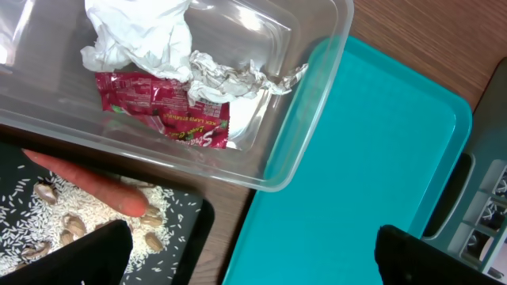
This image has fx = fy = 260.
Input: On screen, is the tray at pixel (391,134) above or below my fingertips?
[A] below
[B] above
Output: [B] above
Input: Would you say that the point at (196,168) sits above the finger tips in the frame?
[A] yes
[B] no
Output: [A] yes
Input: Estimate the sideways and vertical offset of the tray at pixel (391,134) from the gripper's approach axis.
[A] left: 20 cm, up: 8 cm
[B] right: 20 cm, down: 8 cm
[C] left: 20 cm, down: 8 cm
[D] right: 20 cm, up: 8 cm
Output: [B] right: 20 cm, down: 8 cm
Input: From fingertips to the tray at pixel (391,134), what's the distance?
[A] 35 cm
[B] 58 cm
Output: [A] 35 cm
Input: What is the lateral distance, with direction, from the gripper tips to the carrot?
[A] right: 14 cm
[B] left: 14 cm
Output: [B] left: 14 cm
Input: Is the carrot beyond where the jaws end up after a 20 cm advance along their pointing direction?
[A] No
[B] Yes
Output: [A] No
